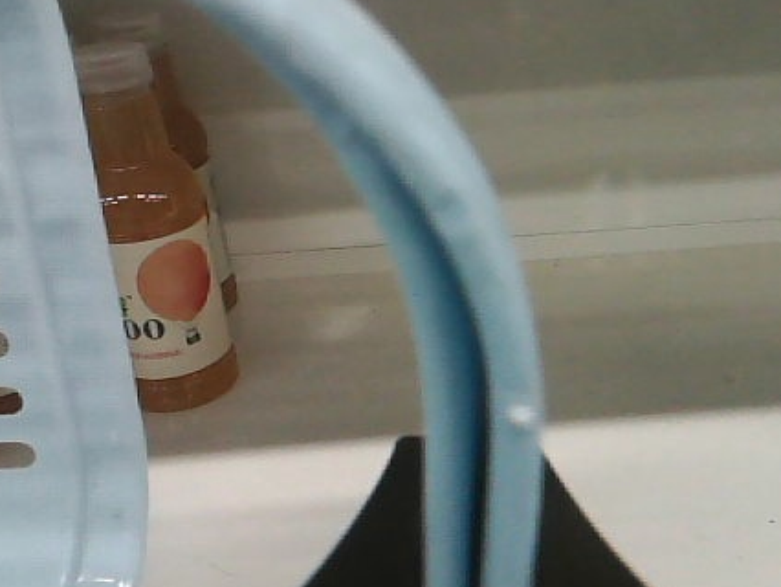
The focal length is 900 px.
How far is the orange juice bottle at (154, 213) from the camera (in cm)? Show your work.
Real size ≈ 19.0 cm
Endpoints: (120, 44), (193, 406)
Apparent size = √((193 − 120)² + (406 − 44)²) = 369 px
Depth = focal length × real size ÷ apparent size = 900 × 19.0 ÷ 369 = 46.3 cm
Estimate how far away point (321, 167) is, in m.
0.63
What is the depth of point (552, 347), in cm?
52.6
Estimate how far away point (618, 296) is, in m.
0.58
